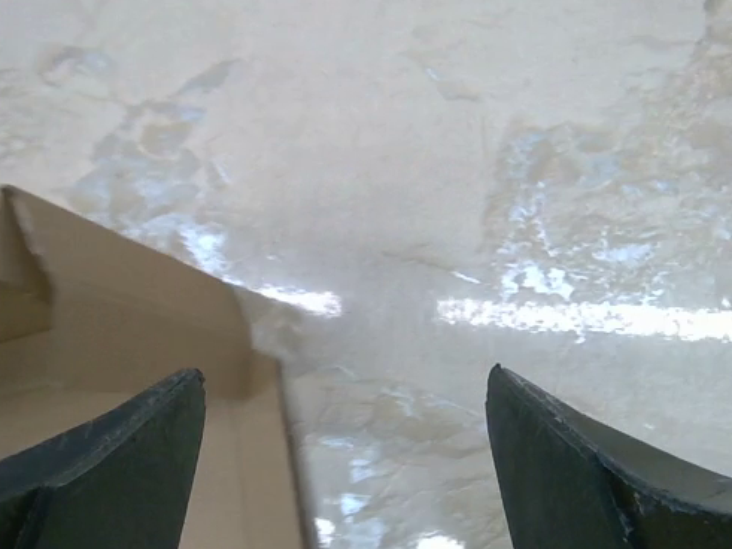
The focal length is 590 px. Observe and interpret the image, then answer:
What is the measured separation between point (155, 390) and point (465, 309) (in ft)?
0.531

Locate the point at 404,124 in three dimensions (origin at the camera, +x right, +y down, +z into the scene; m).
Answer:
(0.018, -0.070, 0.281)

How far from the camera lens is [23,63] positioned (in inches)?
13.56

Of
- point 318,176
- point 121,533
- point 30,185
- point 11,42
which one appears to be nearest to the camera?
point 121,533

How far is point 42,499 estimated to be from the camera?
0.069 meters

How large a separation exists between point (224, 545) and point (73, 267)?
152 millimetres

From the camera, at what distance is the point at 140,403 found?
0.370 feet

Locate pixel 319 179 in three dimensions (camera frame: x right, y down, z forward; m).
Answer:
(-0.022, -0.045, 0.285)

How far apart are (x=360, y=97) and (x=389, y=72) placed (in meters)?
0.018

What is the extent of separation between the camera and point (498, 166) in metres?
0.267

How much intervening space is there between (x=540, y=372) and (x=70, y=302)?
0.180 meters

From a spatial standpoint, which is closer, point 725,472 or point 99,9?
point 725,472

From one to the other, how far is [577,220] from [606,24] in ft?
0.296

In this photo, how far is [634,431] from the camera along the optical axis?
23.2cm

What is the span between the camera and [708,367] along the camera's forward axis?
0.758 ft

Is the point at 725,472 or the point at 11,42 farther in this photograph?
the point at 11,42

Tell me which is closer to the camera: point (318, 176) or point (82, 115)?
point (318, 176)

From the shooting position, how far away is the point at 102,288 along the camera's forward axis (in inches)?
7.46

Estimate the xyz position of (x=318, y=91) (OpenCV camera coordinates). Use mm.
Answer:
(-24, -90, 295)

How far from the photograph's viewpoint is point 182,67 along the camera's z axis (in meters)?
0.317

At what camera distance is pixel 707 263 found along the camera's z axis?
0.239 metres

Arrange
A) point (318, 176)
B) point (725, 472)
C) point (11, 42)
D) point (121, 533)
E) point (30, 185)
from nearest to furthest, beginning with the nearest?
point (121, 533) → point (725, 472) → point (318, 176) → point (30, 185) → point (11, 42)

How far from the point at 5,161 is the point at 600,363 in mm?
334
